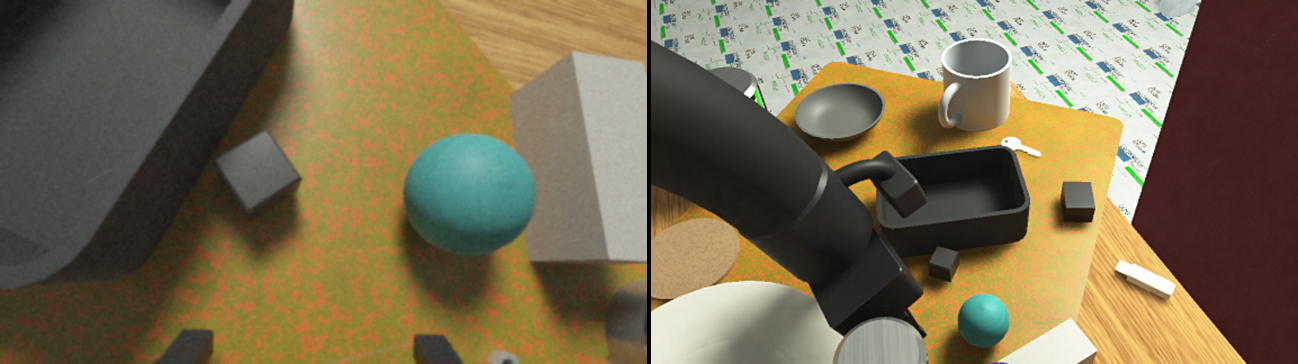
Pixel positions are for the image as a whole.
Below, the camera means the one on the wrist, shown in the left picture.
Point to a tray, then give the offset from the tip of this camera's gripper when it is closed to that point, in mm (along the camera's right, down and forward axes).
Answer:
(97, 109), offset (-81, -77, 20)

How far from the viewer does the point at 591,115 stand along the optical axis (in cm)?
12.0

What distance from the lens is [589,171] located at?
0.377ft

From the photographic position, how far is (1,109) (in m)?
0.116

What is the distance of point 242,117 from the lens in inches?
5.26

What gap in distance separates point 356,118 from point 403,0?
7.0 cm

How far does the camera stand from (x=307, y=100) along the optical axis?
0.140 metres

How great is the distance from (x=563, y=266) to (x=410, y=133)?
8.7cm

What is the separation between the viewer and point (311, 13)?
0.152 m

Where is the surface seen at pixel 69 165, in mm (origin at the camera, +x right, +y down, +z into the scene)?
(-89, -6, 115)

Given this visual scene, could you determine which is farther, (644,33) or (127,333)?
(644,33)

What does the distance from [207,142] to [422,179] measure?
0.246 ft

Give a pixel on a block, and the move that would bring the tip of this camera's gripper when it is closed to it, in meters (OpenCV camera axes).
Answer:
[258, 174], offset (-0.018, -0.052, 0.005)

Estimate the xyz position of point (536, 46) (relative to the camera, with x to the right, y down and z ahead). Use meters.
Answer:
(0.110, -0.070, 0.171)

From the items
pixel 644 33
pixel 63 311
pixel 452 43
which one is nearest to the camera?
pixel 63 311

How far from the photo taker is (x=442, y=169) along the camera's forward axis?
0.338 feet

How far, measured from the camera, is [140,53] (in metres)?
0.130

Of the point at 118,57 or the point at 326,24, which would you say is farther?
the point at 326,24

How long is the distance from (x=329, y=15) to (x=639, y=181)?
0.138m

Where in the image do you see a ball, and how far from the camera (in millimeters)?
[469,194], 97 millimeters
